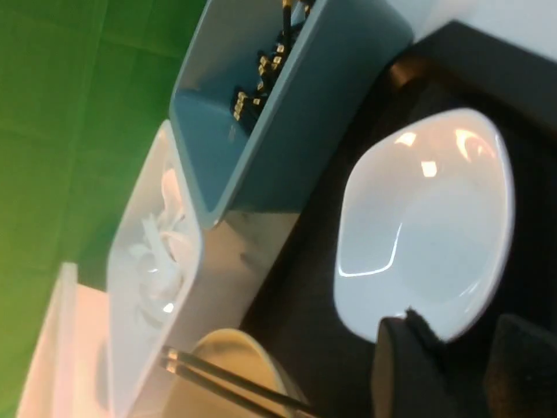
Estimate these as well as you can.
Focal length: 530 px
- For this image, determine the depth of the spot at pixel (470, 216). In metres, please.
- 0.283 m.
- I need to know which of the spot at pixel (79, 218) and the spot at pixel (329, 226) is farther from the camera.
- The spot at pixel (79, 218).
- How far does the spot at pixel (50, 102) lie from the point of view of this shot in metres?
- 0.614 m.
